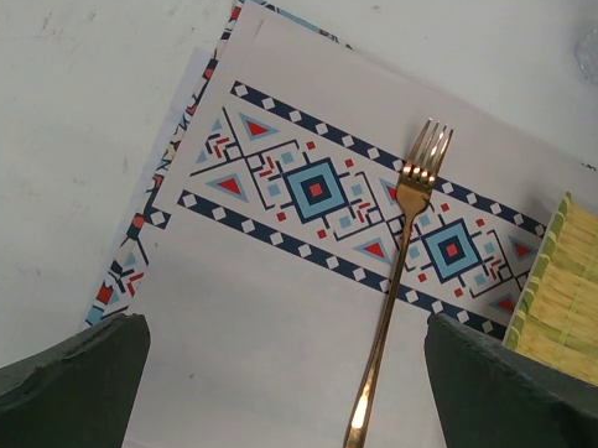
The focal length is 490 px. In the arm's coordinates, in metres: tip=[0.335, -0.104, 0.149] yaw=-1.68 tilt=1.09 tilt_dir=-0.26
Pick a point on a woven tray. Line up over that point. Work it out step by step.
Woven tray: pixel (596, 314)
Going straight down, the gripper lands at: (222, 342)
Gap right in the image ≈ 0.238 m
Gap up in the image ≈ 0.020 m
Image right, in the arm's axes = (cos(yaw), sin(yaw)) = (cos(-1.68), sin(-1.68)) = (-0.109, -0.994)
Image up, in the arm's axes = (-sin(yaw), cos(yaw)) = (0.994, -0.109)
Move = gap right * image right + gap up * image up = 0.238 * (-0.109, -0.994) + 0.020 * (0.994, -0.109) = (-0.006, -0.239) m
Goal = tip + move = (0.335, -0.104) + (-0.006, -0.239) = (0.329, -0.343) m
Length of the move = sqrt((-0.006)^2 + (-0.239)^2) = 0.239 m
Lined up before moving (within 0.02 m)? 0.239 >= 0.02, so no
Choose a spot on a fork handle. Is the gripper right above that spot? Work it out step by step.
Fork handle: pixel (362, 410)
Going straight down, the gripper lands at: (222, 342)
Gap right in the image ≈ 0.083 m
Gap up in the image ≈ -0.038 m
Image right, in the arm's axes = (cos(yaw), sin(yaw)) = (cos(-1.68), sin(-1.68)) = (-0.109, -0.994)
Image up, in the arm's axes = (-sin(yaw), cos(yaw)) = (0.994, -0.109)
Move = gap right * image right + gap up * image up = 0.083 * (-0.109, -0.994) + (-0.038) * (0.994, -0.109) = (-0.047, -0.078) m
Goal = tip + move = (0.335, -0.104) + (-0.047, -0.078) = (0.288, -0.182) m
Length of the move = sqrt((-0.047)^2 + (-0.078)^2) = 0.091 m
Lined up (within 0.02 m)? 0.091 >= 0.02, so no
